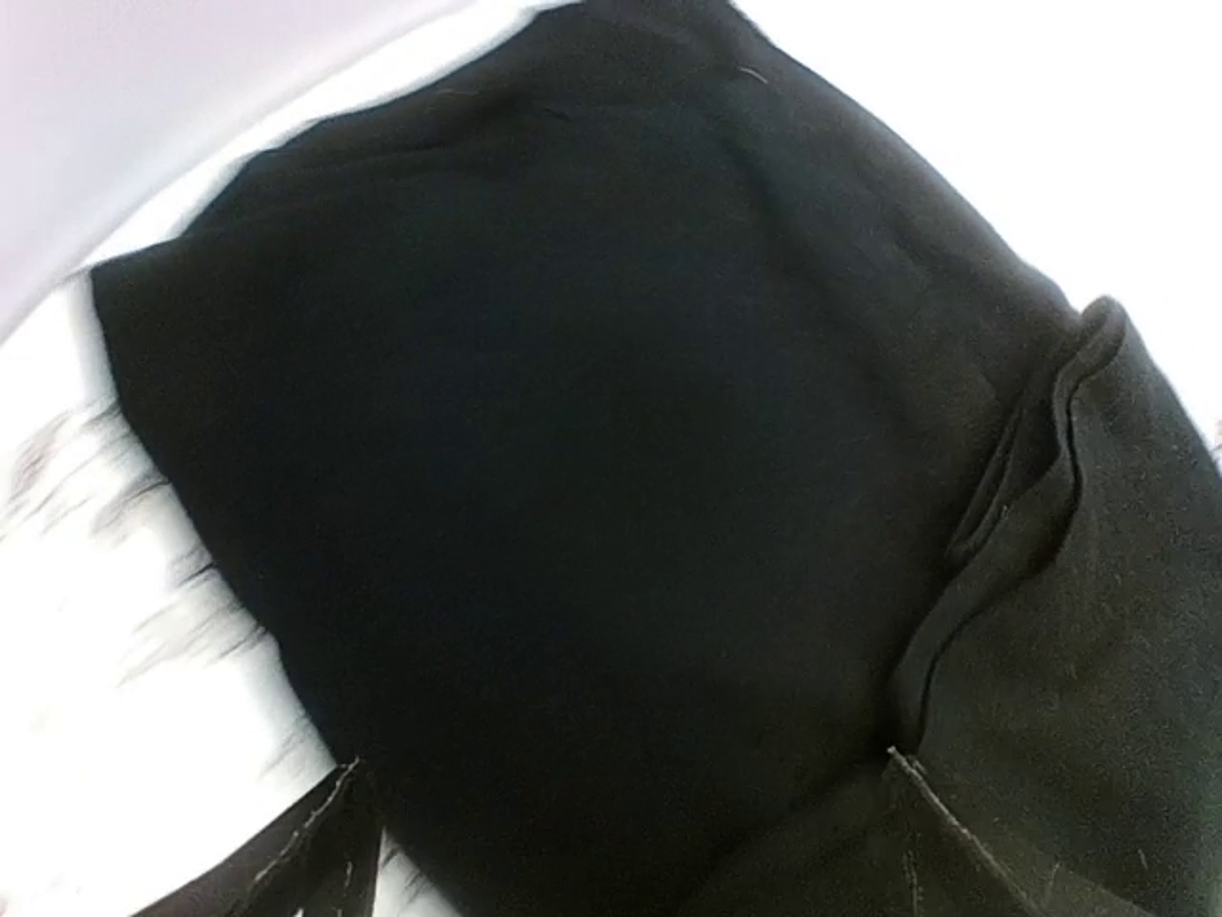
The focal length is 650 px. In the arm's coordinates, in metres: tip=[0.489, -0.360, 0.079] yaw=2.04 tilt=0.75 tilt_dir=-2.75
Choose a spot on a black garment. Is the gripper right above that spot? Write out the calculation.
Black garment: at (652, 467)
Spot straight below the gripper: (615, 763)
Gap right in the picture ≈ 0.010 m
Gap up in the picture ≈ 0.076 m
Picture right, in the arm's axes = (cos(yaw), sin(yaw)) = (cos(2.04), sin(2.04)) = (-0.452, 0.892)
Picture up, in the arm's axes = (-sin(yaw), cos(yaw)) = (-0.892, -0.452)
Move = gap right × picture right + gap up × picture up = 0.010 × (-0.452, 0.892) + 0.076 × (-0.892, -0.452) = (-0.072, -0.025) m
New position = tip + move = (0.489, -0.360) + (-0.072, -0.025) = (0.417, -0.385) m
Length of the move = √((-0.072)² + (-0.025)²) = 0.076 m
Lined up (within 0.02 m)? 0.076 ≥ 0.02, so no
